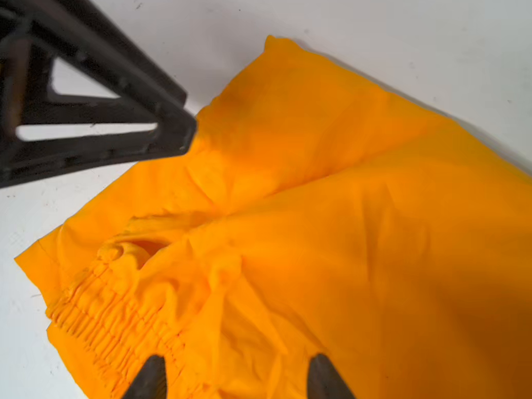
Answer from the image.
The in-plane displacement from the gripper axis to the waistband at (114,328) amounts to 7.0 cm left and 7.9 cm down.
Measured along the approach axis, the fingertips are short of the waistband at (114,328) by 8.1 cm.
